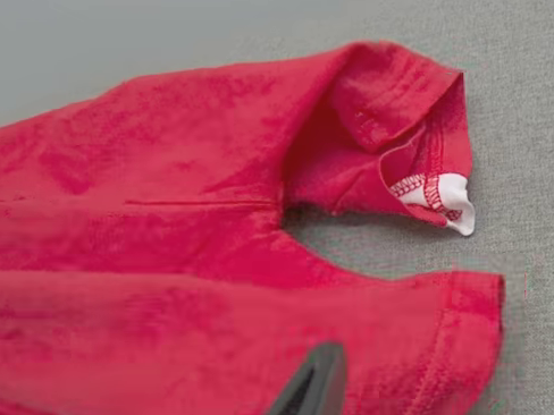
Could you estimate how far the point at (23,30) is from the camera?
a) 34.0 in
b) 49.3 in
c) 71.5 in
a)

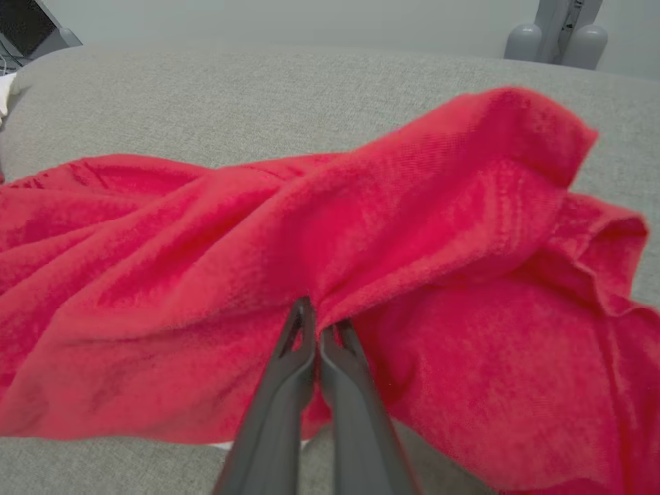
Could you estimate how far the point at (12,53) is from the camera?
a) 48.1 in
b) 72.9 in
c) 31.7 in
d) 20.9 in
a)

